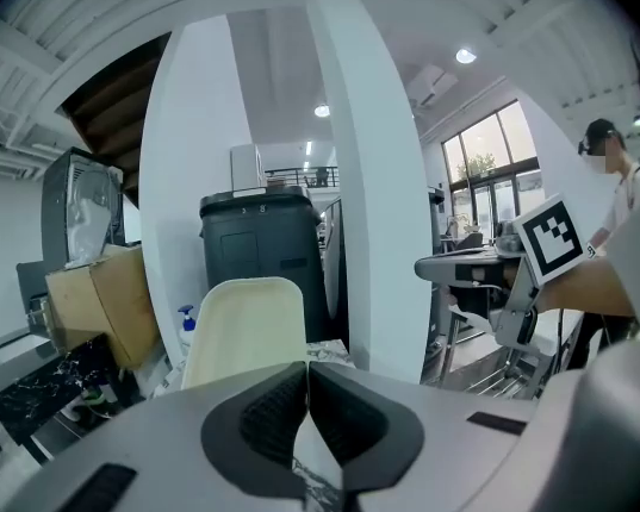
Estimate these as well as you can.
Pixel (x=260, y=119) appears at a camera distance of 379 cm.
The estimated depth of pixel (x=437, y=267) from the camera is 20 cm.
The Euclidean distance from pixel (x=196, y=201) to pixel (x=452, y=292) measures 123 cm.
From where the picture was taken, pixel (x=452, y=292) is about 21 cm away.
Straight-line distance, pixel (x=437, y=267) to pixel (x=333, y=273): 89 cm.
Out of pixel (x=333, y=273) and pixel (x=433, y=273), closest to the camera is pixel (x=433, y=273).
